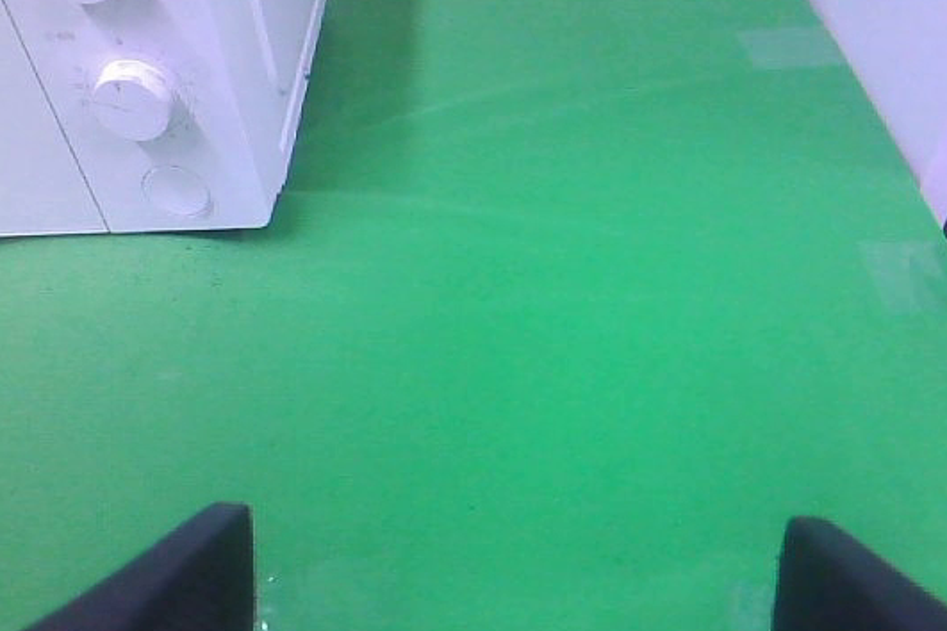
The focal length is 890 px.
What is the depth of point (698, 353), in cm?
47.1
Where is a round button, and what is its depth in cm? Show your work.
Position in the image: (173, 189)
Edge pixels: (145, 191), (209, 191)
Size in the image = 209 - 145 = 64 px
Physical size ≈ 3.4 cm
Depth = focal length × physical size / size in the image = 890 × 3.4 / 64 = 47.3 cm
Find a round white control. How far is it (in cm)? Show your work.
Position in the image: (134, 97)
Edge pixels: (121, 136), (146, 62)
Size in the image = √((146 - 121)² + (136 - 62)²) = 78 px
Physical size ≈ 3.9 cm
Depth = focal length × physical size / size in the image = 890 × 3.9 / 78 = 44.5 cm
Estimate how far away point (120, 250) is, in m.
0.53
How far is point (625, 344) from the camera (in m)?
0.47
